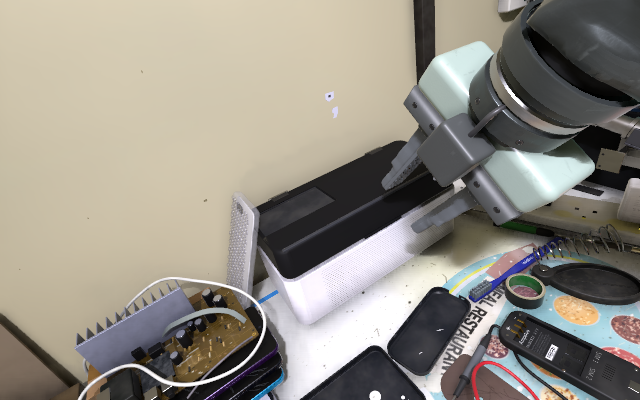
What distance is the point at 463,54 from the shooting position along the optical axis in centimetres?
19.9

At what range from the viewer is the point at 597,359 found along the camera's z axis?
0.939ft

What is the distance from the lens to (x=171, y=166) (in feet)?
1.207

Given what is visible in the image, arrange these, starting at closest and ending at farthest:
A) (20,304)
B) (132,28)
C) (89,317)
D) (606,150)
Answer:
(132,28)
(20,304)
(89,317)
(606,150)

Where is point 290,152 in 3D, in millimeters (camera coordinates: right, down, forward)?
(-42, -67, 441)

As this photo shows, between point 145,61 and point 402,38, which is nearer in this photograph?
point 145,61

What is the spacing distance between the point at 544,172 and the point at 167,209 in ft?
1.242

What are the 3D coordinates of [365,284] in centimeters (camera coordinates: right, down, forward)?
(6.1, 11.4, 41.9)

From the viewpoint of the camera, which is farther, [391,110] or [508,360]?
[391,110]

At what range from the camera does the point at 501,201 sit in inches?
7.80

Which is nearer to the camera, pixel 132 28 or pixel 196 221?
pixel 132 28

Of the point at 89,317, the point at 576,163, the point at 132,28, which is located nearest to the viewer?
the point at 576,163

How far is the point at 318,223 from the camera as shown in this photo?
359 millimetres

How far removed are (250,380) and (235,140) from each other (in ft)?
0.896

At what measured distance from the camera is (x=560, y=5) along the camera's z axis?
4.87 inches

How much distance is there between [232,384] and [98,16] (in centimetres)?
37.4

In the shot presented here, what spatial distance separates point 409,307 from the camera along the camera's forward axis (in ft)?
1.272

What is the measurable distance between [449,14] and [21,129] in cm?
57.3

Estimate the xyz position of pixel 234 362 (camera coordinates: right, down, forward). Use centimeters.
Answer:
(-9.0, 17.0, 32.6)

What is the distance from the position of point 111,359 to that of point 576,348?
476 mm

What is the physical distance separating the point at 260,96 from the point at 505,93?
297 mm

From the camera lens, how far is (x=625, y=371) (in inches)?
10.79

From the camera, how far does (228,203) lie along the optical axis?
1.385 ft
